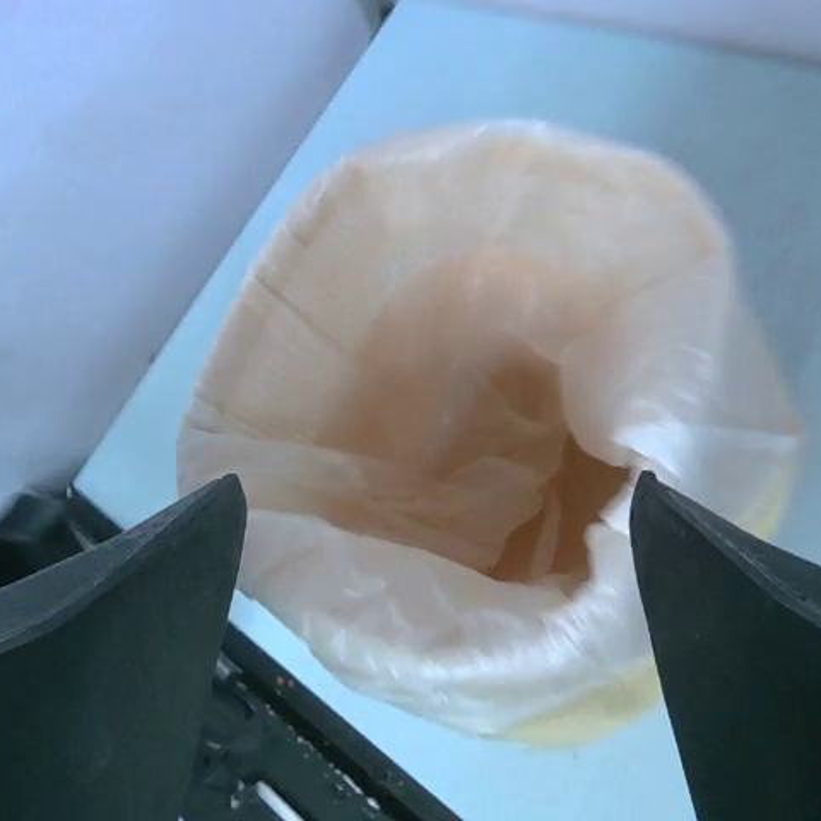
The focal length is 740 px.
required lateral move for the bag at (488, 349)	right
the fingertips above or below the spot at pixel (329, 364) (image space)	below
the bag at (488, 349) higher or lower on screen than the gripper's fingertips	higher
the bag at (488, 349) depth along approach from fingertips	28.5 cm
